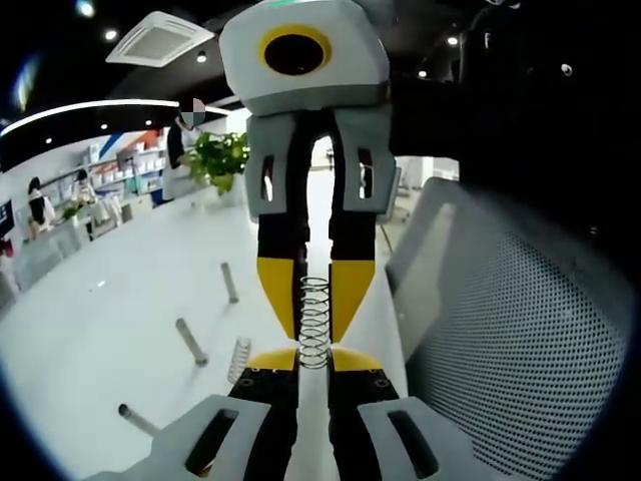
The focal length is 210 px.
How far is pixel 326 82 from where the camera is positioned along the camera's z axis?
7.6cm

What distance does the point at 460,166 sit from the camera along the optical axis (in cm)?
21.3

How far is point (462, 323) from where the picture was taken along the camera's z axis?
0.500 feet

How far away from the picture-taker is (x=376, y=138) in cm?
9.6

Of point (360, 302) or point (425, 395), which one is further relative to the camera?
point (425, 395)

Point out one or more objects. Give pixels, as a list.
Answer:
- grey mesh chair (481, 332)
- small steel spring (313, 321)

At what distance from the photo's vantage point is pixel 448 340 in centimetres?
16.1

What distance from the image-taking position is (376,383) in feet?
0.219

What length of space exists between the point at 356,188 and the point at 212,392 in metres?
0.201

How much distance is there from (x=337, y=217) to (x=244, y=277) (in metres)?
0.264

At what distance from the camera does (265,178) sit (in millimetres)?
108

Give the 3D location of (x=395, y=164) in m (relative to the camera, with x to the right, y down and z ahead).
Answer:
(0.039, -0.042, 0.096)

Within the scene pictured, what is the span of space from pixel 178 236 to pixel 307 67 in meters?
0.604

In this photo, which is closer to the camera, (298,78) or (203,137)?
(298,78)

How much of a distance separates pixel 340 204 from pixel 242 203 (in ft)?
2.616

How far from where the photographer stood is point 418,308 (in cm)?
23.0

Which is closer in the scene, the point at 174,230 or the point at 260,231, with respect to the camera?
the point at 260,231

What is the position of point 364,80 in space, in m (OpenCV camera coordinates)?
(0.021, -0.077, 0.073)
